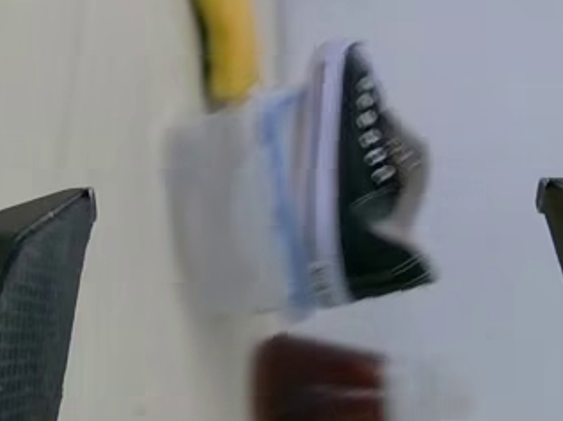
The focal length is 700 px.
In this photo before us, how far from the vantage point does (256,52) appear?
0.465 m

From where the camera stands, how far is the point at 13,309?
71mm

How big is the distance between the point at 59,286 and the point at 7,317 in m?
0.019

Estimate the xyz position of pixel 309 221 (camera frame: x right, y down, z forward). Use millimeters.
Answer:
(14, 5, 366)

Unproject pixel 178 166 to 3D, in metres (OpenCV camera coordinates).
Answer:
(-0.056, -0.025, 0.381)

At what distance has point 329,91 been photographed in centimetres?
41.3

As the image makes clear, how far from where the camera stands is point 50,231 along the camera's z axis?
0.277 feet

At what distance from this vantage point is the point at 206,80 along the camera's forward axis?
46.5cm

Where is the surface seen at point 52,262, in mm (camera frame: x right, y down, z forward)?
(-28, 6, 85)

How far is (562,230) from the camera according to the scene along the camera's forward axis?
10.1 centimetres

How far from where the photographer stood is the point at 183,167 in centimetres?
38.1

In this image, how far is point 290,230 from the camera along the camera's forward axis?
0.368 meters

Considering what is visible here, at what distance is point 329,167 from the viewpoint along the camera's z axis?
38.3 centimetres
